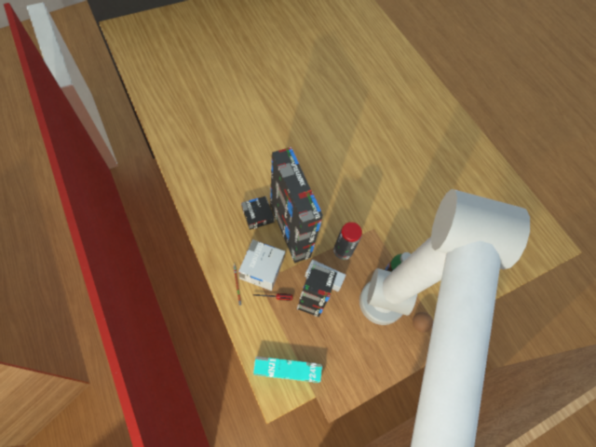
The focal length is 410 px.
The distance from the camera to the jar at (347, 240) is 113 cm.
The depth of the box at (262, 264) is 115 cm.
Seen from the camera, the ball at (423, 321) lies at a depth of 113 cm.
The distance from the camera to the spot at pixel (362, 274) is 123 cm.
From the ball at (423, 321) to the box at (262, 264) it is 47 cm.
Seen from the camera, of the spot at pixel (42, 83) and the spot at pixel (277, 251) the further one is the spot at pixel (42, 83).
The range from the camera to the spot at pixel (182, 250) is 220 cm.
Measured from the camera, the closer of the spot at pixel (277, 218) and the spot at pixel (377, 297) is the spot at pixel (377, 297).
